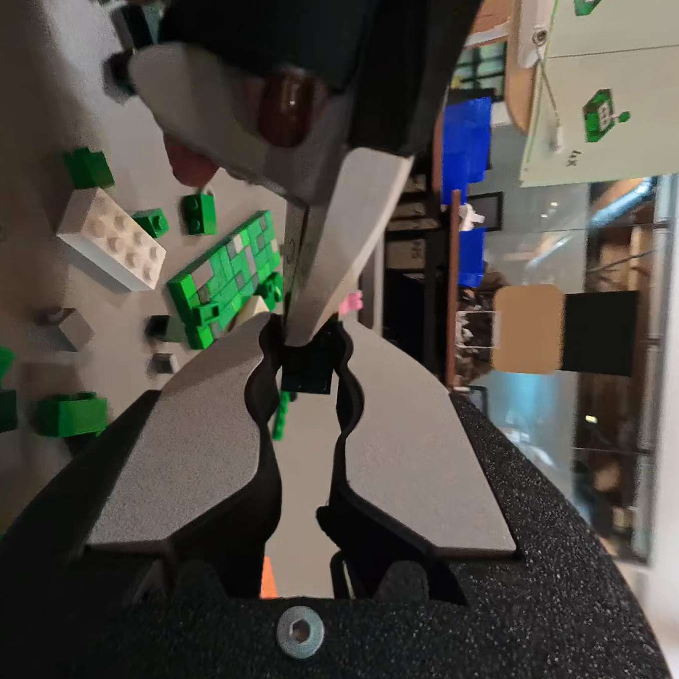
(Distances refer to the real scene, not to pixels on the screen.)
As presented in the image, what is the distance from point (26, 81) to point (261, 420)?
0.108 m

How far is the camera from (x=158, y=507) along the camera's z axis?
0.211 feet

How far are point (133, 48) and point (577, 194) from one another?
4.142m

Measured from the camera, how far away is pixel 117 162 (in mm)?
130

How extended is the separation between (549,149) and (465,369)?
1819 mm

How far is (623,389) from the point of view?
357.6 centimetres

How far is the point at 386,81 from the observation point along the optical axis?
80mm

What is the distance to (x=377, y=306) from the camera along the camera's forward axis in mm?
623

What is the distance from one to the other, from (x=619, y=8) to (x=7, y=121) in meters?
0.451

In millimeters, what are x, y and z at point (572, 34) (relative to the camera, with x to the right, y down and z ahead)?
(188, -251, 363)

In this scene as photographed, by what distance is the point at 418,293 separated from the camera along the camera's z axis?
1.936 m

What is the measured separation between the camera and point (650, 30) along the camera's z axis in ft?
1.193

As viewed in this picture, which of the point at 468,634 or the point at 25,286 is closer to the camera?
the point at 468,634

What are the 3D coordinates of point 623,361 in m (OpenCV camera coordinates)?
(0.940, 0.080, 1.457)

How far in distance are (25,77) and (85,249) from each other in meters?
0.044

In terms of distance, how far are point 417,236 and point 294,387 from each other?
1.974m

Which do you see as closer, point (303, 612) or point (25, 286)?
point (303, 612)

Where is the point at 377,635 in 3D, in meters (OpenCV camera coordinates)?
(0.004, 0.036, 0.048)

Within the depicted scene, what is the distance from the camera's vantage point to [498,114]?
3.614m

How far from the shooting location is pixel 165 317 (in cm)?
14.4
